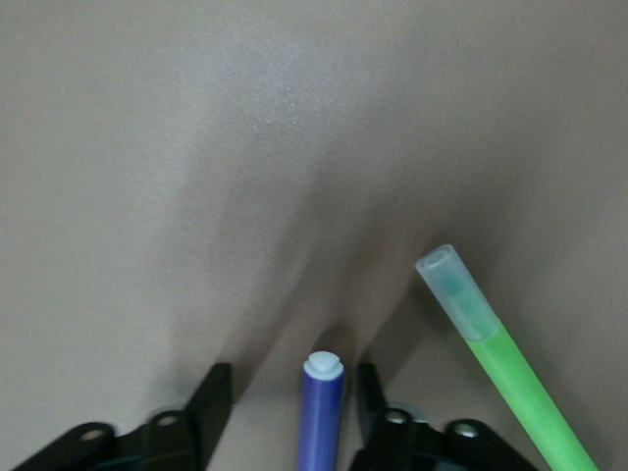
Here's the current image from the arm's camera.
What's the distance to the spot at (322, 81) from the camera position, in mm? 132 millimeters
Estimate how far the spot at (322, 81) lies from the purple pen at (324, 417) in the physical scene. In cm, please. 12.3 centimeters
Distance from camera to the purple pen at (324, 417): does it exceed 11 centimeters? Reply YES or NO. YES
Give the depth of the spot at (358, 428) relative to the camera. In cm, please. 15.5 centimeters
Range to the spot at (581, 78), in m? 0.134 meters
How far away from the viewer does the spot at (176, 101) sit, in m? 0.132 meters
